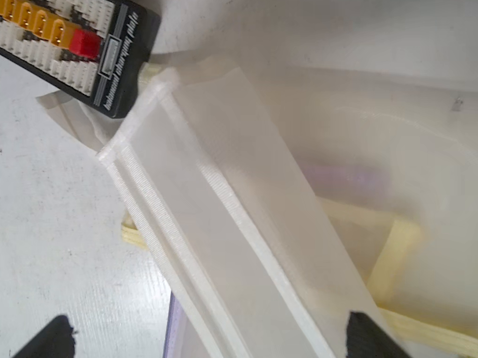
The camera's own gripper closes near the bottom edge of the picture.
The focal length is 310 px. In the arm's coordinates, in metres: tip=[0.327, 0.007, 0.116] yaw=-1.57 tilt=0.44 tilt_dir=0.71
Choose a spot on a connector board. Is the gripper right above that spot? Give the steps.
Connector board: at (53, 23)
Going straight down, the gripper lands at: (256, 218)
Offset right in the image ~ -0.129 m
Offset up in the image ~ 0.114 m
Image right, in the arm's axes = (cos(yaw), sin(yaw)) = (cos(-1.57), sin(-1.57)) = (0.001, -1.000)
Image up, in the arm's axes = (-sin(yaw), cos(yaw)) = (1.000, 0.001)
Move = offset right * image right + offset up * image up = -0.129 * (0.001, -1.000) + 0.114 * (1.000, 0.001) = (0.114, 0.129) m
New position = tip + move = (0.327, 0.007) + (0.114, 0.129) = (0.441, 0.136) m
Distance to move = sqrt(0.114**2 + 0.129**2) = 0.172 m
Lined up (within 0.02 m)? 0.172 >= 0.02, so no
